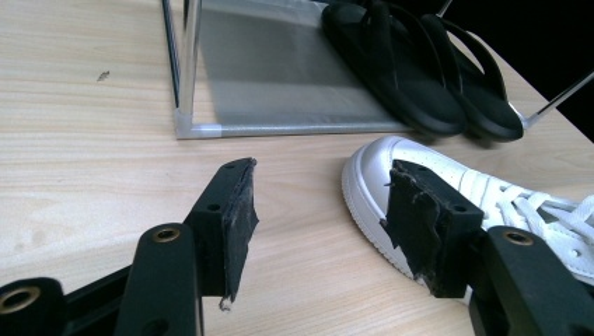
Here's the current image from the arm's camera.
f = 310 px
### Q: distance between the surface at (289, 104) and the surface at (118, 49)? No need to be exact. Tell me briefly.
Approximately 7 inches.

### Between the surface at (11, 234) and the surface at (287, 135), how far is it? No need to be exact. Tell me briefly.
Somewhere around 8 inches.

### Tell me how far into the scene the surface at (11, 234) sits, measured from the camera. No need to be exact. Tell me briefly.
Close to 7 inches.

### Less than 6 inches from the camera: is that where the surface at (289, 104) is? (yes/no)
no

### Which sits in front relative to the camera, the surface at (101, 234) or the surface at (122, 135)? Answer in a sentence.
The surface at (101, 234) is closer.

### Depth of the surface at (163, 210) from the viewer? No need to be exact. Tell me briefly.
Close to 8 inches.

